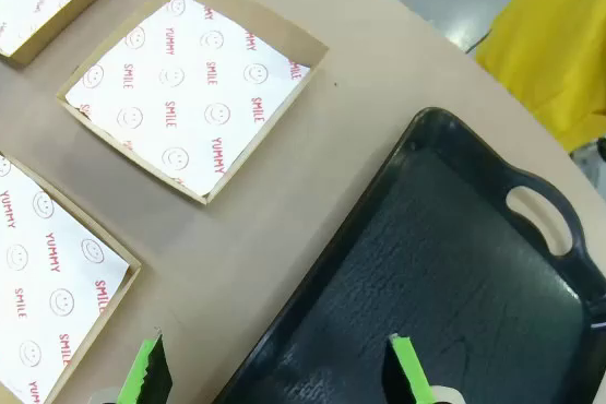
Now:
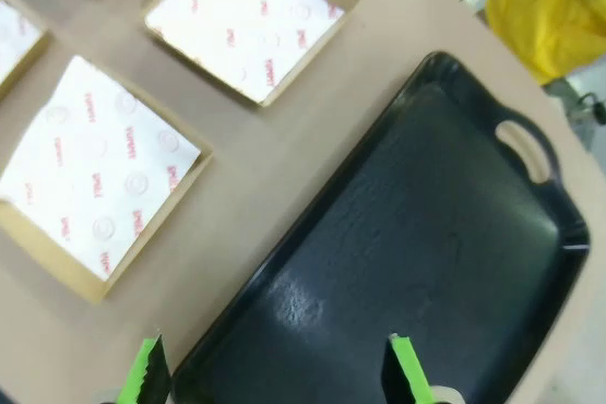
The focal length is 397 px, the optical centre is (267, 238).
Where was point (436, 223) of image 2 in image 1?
[437, 327]
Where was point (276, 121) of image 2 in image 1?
[229, 216]
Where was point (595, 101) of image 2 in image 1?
[600, 138]
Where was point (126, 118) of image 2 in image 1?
[45, 223]
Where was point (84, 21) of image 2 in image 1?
[9, 102]
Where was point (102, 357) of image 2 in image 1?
out of view
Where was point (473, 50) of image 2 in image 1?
[472, 101]
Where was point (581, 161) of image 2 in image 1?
[603, 217]
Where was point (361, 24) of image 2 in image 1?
[333, 83]
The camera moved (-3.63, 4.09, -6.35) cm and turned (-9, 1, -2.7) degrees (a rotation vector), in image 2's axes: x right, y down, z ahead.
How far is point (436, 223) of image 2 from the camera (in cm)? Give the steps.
In image 1: (437, 327)
Lens distortion: too large to triangulate
Estimated depth ~ 33.2 cm
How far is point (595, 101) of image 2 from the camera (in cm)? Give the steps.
In image 1: (600, 138)
Lens distortion: too large to triangulate
Estimated depth ~ 81.6 cm
